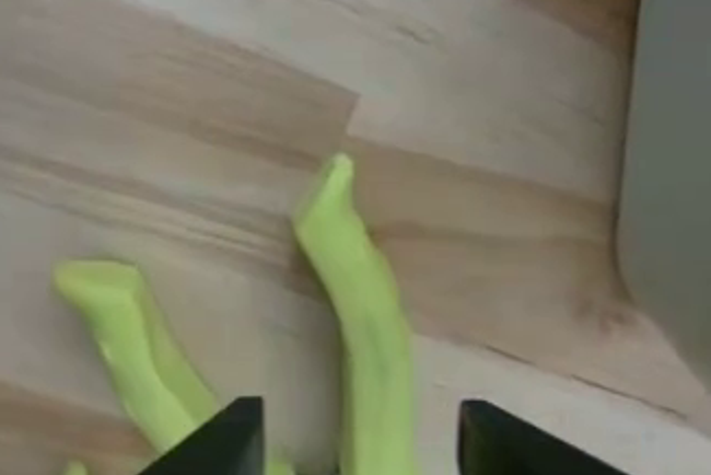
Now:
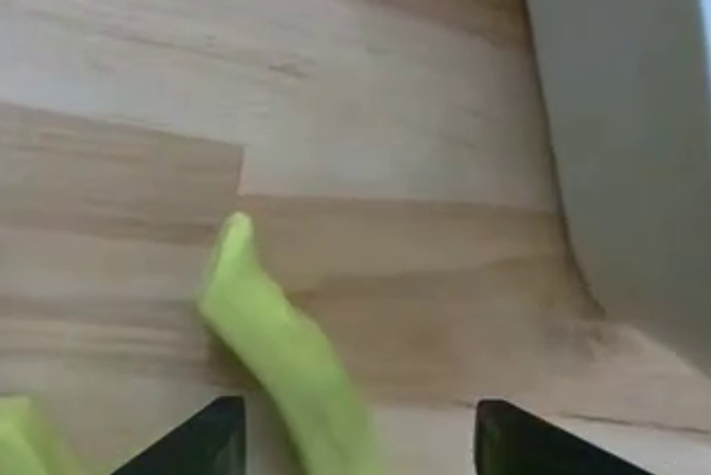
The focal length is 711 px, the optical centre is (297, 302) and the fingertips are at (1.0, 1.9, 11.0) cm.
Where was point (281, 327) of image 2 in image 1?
[357, 263]
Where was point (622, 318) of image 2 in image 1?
[642, 307]
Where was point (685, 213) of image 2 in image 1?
out of view
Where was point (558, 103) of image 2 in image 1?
[640, 116]
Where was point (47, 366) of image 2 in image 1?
[157, 244]
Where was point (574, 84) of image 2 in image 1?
[656, 106]
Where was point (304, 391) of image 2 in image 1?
[362, 313]
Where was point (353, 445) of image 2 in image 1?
[392, 363]
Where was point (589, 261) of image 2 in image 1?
[627, 258]
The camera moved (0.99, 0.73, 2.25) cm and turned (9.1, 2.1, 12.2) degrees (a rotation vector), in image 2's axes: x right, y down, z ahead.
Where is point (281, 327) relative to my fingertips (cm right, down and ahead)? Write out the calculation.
Same point in image 1: (357, 263)
Lens distortion: small
Corrected for the turn = (357, 263) rotated by (-9.1, -2.1, -12.2) degrees = (334, 366)
Disparity in x = 334 - 281 = 53 px
Pixels from centre = 334 - 297 = 37 px
Depth = (focal length * move right - pixels from centre * move ahead) / disparity = (711 * 0.99 - 37 * 2.25) / 53 = (703.89 - 83.25) / 53 = 620.64 / 53 = 11.7 cm
Right of the camera = (x - centre x) * depth / focal length = (281 - 297) * 11.7 / 711 = -0.3 cm
Down from the camera = (y - centre y) * depth / focal length = (327 - 302) * 11.7 / 711 = 0.4 cm
Offset = (right, down, depth) - fingertips = (-0.3, 0.4, 11.7) - (1.0, 1.9, 11.0) = (-1.3, -1.5, 0.7) cm
Between the fingers? maybe
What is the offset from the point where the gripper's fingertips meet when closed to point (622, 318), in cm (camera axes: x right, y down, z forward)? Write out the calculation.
Same point in image 1: (642, 307)
Lens distortion: small
Corrected for the turn = (642, 307) rotated by (-9.1, -2.1, -12.2) degrees = (618, 349)
Disparity in y = 349 - 318 = 31 px
Pixels from centre = 349 - 302 = 47 px
Depth = (focal length * move down - pixels from centre * move ahead) / disparity = (711 * 0.73 - 47 * 2.25) / 31 = (519.03 - 105.75) / 31 = 413.28 / 31 = 13.3 cm
Right of the camera = (x - centre x) * depth / focal length = (622 - 297) * 13.3 / 711 = 6.1 cm
Down from the camera = (y - centre y) * depth / focal length = (318 - 302) * 13.3 / 711 = 0.3 cm
Offset = (right, down, depth) - fingertips = (6.1, 0.3, 13.3) - (1.0, 1.9, 11.0) = (5.1, -1.6, 2.3) cm
Between the fingers? no
